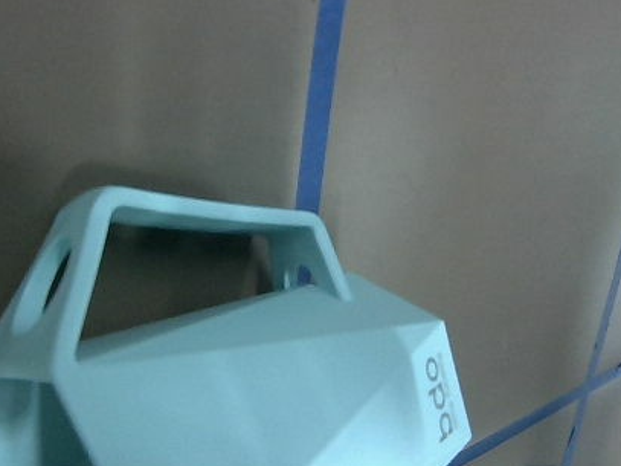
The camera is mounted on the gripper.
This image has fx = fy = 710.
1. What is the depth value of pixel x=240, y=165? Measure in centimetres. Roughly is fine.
About 19 centimetres from the camera.
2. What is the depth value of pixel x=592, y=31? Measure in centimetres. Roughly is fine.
About 30 centimetres from the camera.
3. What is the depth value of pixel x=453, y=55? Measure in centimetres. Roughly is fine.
About 24 centimetres from the camera.
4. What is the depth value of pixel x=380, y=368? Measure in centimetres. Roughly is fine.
About 17 centimetres from the camera.
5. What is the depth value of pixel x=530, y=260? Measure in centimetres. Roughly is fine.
About 33 centimetres from the camera.
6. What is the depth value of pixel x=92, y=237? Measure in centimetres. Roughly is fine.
About 14 centimetres from the camera.
